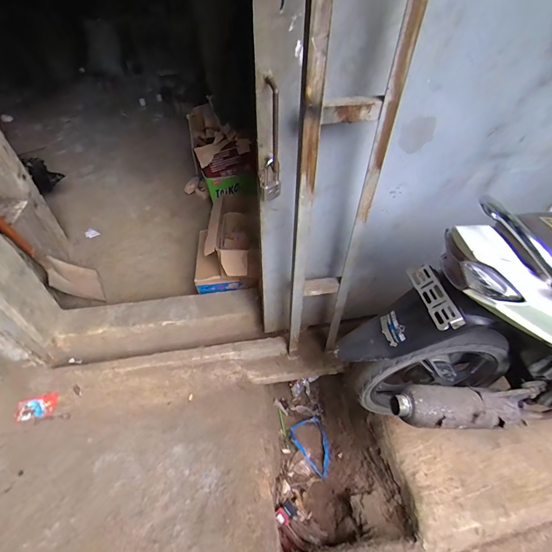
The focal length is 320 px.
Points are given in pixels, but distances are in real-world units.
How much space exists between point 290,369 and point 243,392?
0.234m

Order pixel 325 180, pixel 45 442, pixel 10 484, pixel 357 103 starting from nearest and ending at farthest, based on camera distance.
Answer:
pixel 357 103 < pixel 325 180 < pixel 10 484 < pixel 45 442

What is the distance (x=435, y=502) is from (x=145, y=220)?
6.974 feet

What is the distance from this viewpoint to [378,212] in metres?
1.099

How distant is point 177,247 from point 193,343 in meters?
0.847

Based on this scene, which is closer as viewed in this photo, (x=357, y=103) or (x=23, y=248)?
(x=357, y=103)

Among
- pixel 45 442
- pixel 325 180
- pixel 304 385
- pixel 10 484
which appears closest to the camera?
pixel 325 180

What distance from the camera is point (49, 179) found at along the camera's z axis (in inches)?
83.95

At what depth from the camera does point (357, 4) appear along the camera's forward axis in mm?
644

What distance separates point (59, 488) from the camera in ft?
3.417

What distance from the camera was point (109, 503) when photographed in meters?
1.000

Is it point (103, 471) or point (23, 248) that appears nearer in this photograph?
point (103, 471)

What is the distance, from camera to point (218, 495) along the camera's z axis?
3.402ft

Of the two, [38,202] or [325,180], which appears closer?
[325,180]

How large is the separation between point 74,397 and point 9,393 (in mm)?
235

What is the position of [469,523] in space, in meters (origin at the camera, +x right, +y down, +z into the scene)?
(0.611, 0.782, 1.007)

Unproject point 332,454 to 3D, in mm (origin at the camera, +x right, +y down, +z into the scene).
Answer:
(250, 793, 1419)

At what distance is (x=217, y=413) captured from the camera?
1313mm

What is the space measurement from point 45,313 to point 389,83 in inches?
57.26

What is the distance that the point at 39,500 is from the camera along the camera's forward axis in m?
1.008

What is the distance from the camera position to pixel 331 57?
0.735 metres

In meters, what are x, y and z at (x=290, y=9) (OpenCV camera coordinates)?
(0.028, -0.529, 0.632)

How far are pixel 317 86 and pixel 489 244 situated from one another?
46.0 cm
